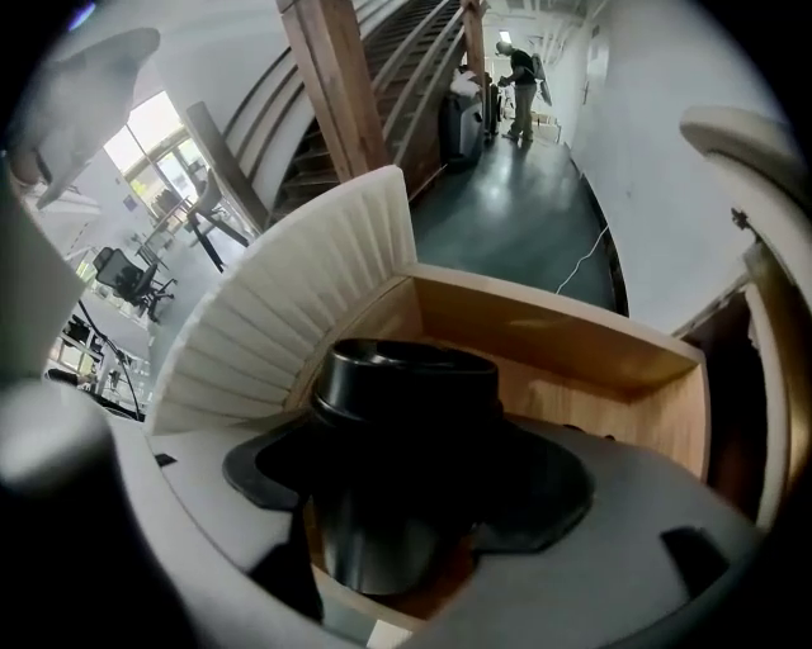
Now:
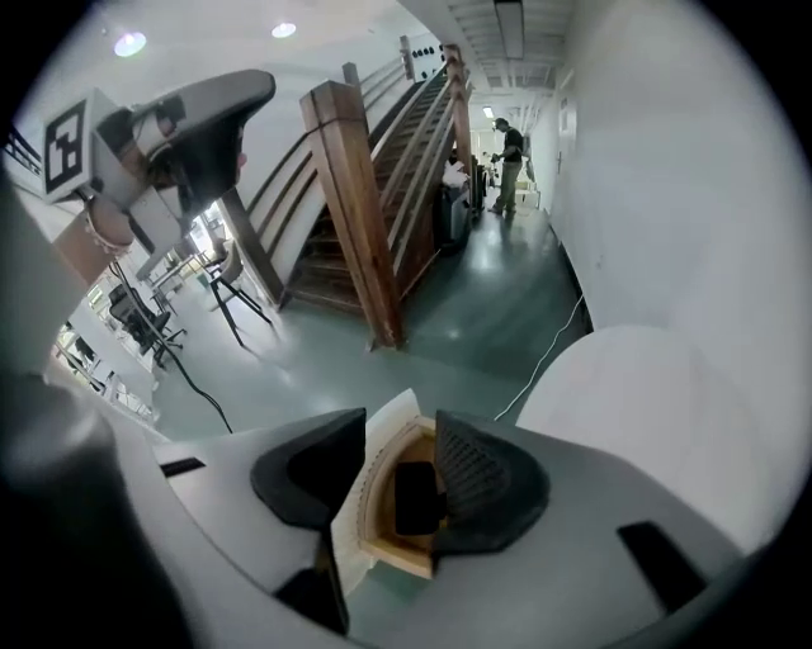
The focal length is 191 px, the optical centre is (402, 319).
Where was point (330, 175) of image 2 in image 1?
[308, 54]
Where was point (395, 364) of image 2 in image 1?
hidden
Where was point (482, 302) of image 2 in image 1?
[494, 221]
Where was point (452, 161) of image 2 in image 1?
[462, 70]
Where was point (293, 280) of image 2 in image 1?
[279, 204]
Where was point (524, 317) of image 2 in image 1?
[541, 241]
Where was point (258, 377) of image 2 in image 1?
hidden
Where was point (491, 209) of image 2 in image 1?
[505, 135]
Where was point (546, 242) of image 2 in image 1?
[565, 174]
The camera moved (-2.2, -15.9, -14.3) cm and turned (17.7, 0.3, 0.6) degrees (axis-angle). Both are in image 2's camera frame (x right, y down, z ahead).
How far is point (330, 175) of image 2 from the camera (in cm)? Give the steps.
Match in image 1: (308, 54)
Lens distortion: too large to triangulate
Estimated depth ≈ 58.7 cm
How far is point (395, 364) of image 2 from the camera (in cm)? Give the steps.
Match in image 1: hidden, so can't triangulate
Estimated depth ≈ 117.8 cm
